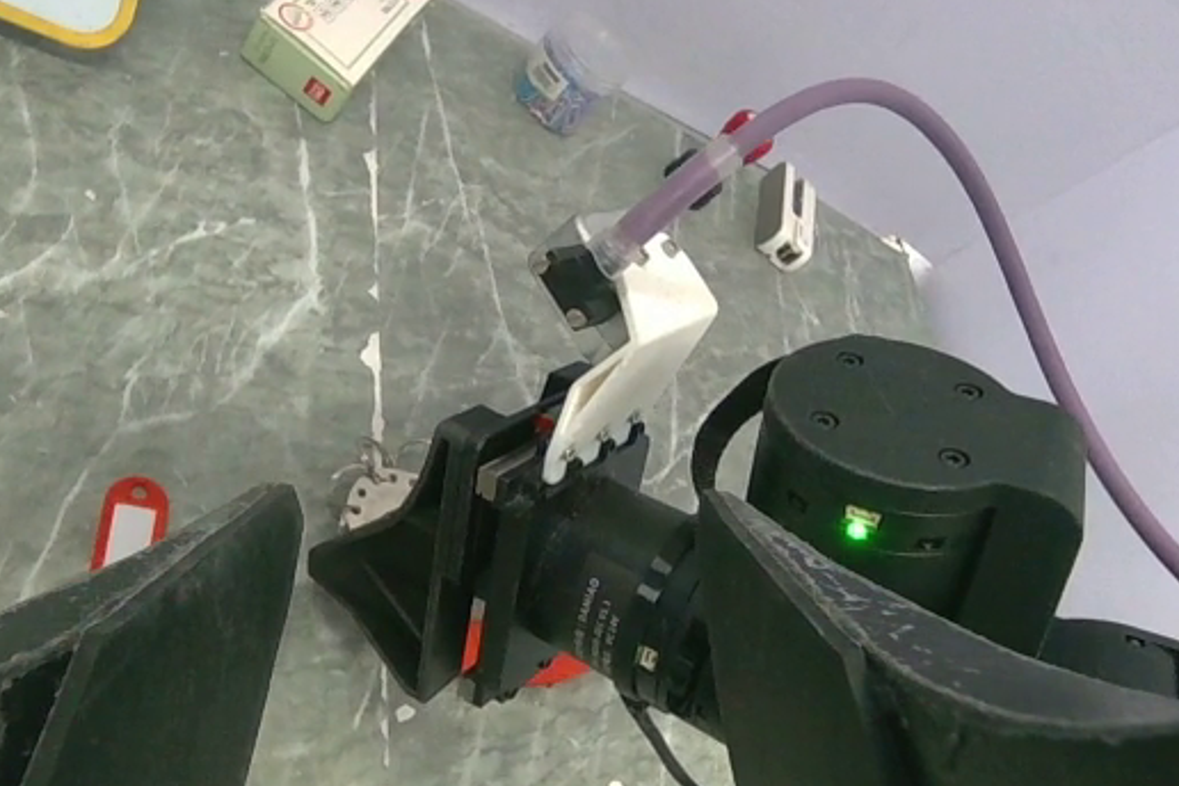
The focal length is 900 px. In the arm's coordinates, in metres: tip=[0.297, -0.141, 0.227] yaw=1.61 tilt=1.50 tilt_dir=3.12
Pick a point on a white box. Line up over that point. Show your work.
White box: at (323, 30)
Where the gripper would land: (138, 754)
Error right in the image ≈ -0.011 m (measured in the arm's xy plane; from this camera angle, the point appears right of the landing spot)
Error up in the image ≈ 0.337 m
Image right, in the arm's axes = (cos(yaw), sin(yaw)) = (cos(1.61), sin(1.61)) = (-0.039, 0.999)
Image up, in the arm's axes = (-sin(yaw), cos(yaw)) = (-0.999, -0.039)
Move = error right × image right + error up × image up = -0.011 × (-0.039, 0.999) + 0.337 × (-0.999, -0.039) = (-0.336, -0.024) m
New position = tip + move = (0.297, -0.141) + (-0.336, -0.024) = (-0.039, -0.165) m
Length of the move = √((-0.336)² + (-0.024)²) = 0.337 m
Lined up already (within 0.02 m)? 0.337 ≥ 0.02, so no
